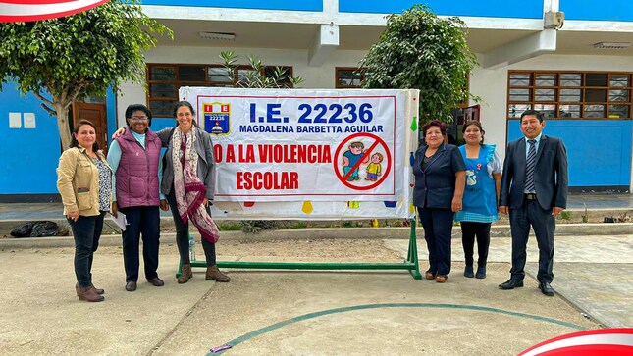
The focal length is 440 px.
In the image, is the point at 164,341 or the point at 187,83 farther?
the point at 187,83

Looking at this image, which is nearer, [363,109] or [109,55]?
[363,109]

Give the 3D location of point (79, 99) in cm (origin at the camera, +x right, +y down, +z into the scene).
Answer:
(-399, -132, 736)

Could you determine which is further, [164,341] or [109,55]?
[109,55]

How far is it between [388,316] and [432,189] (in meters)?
1.45

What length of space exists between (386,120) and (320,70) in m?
6.16

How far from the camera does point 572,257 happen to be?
590 centimetres

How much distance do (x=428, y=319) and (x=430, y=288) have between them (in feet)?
2.82

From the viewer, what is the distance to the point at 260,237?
6859 mm

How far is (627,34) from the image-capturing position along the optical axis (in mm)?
9461

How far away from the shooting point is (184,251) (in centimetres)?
468

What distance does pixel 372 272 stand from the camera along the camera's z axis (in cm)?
514

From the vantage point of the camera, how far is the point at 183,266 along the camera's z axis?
4676 mm

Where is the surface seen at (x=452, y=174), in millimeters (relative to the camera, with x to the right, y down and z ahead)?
(1395, -40, 4484)

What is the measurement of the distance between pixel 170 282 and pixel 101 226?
0.93 metres

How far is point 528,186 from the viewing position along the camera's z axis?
169 inches

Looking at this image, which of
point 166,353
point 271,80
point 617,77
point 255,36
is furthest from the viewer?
point 617,77

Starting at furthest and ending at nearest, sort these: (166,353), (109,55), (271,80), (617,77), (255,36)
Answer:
(617,77) → (255,36) → (271,80) → (109,55) → (166,353)

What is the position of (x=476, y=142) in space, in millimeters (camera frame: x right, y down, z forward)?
(1726, -381, 4730)

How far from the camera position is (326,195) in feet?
15.9

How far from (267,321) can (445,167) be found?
2.30m

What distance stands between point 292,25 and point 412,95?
15.6 feet

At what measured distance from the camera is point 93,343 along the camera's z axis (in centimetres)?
317
